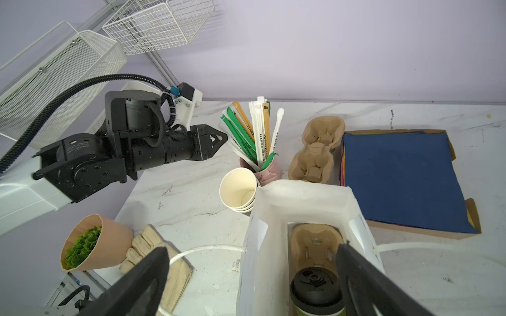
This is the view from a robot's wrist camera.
If we only count the gripper's forward direction, how far is the brown moulded-pulp two-cup carrier near <315, 243> from the fingertips in cm? Spell it out.
twenty-one centimetres
The brown moulded-pulp two-cup carrier near <315, 243>, relative to the gripper: left side or right side?
right
how far is the white paper gift bag near <301, 188> off the gripper centerline, left or right in cm? Spell it out.
right by six centimetres
what's the forward distance to the white paper gift bag near <301, 188> from the fingertips along the gripper's axis
Measure in cm. Spell it out.
twelve centimetres
